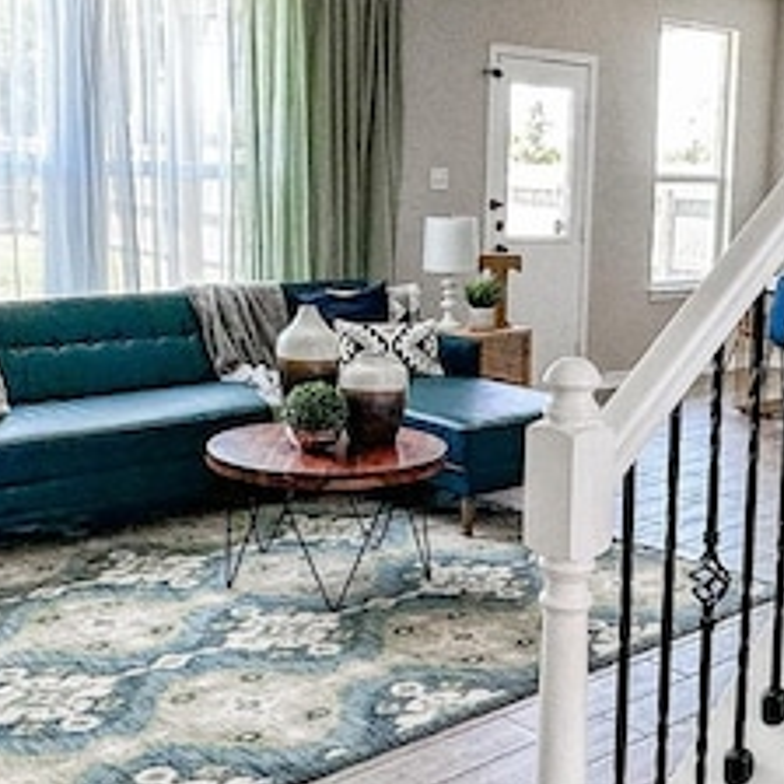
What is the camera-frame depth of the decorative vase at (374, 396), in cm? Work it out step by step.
Edge pixels: (366, 349), (380, 451)
Actual span parallel to the image plane ≈ 34.2 cm
Span in the image = sqrt((380 - 366)^2 + (451 - 349)^2) = 103 px
Focal length ≈ 1250 px
Distance = focal length * actual span / span in the image = 1250 * 34.2 / 103 = 415.0 cm
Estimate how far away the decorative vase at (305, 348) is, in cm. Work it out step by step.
Edge pixels: (305, 302), (305, 383)
Actual span parallel to the image plane ≈ 28.6 cm
Span in the image = 383 - 302 = 81 px
Distance = focal length * actual span / span in the image = 1250 * 28.6 / 81 = 441.4 cm
